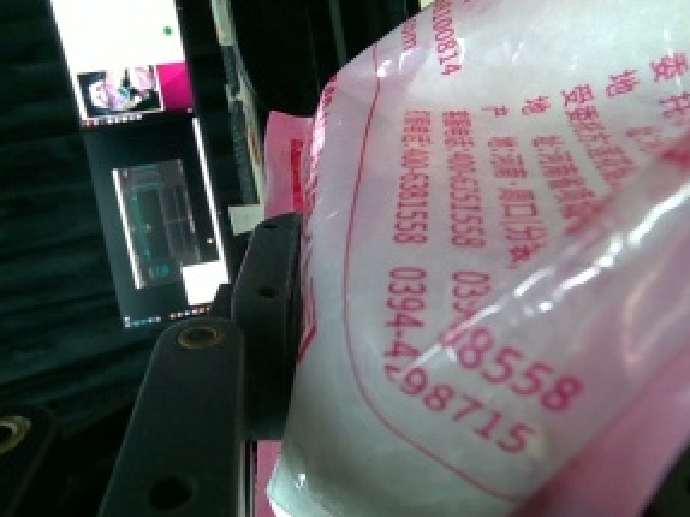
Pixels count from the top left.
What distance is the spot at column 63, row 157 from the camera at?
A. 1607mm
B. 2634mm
B
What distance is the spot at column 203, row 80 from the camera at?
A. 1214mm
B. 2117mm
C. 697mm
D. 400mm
B
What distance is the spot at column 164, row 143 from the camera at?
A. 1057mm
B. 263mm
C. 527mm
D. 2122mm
D
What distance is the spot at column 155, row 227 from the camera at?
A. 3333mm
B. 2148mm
B
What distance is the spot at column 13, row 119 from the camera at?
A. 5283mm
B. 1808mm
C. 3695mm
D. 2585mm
D
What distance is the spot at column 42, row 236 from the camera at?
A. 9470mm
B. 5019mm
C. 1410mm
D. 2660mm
D
